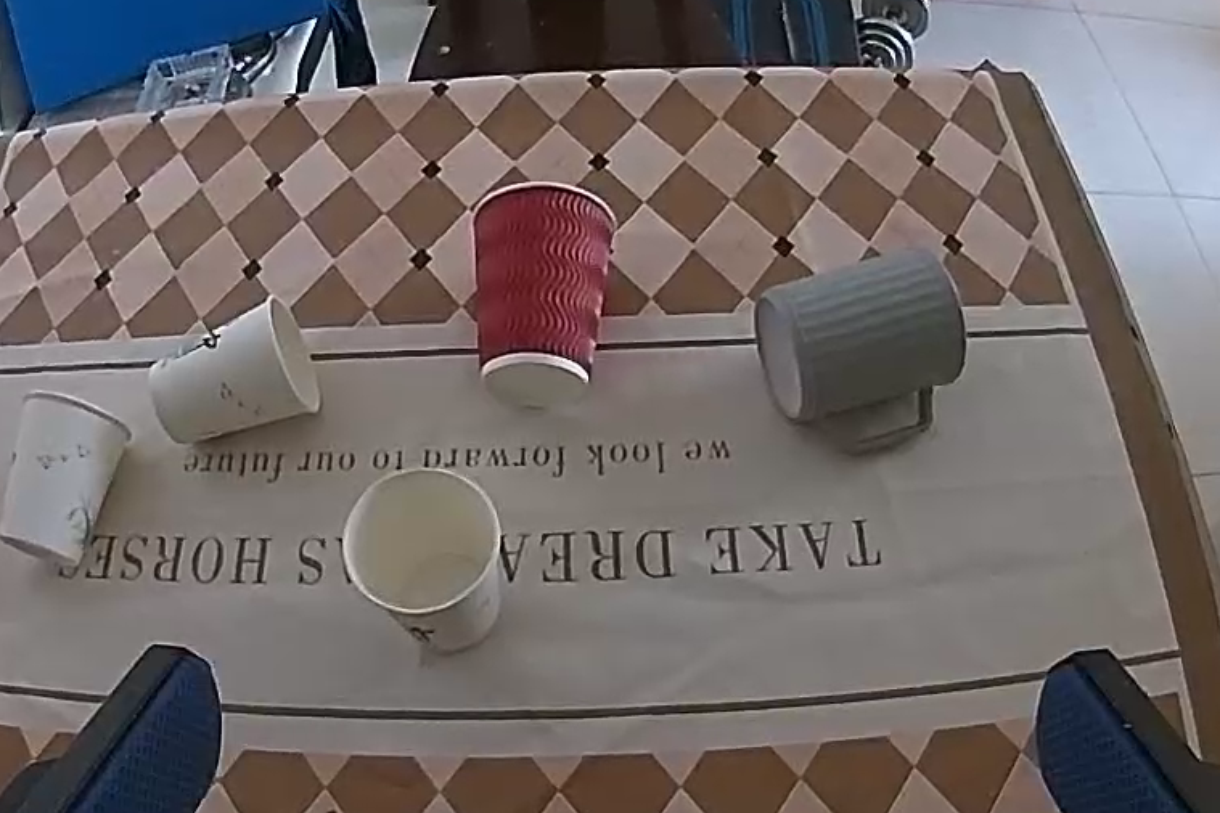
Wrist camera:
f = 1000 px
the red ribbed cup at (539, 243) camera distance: 572 mm
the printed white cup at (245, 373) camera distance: 544 mm
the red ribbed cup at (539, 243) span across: 75 mm
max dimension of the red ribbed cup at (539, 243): 131 mm
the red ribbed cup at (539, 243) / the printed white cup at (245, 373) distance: 188 mm
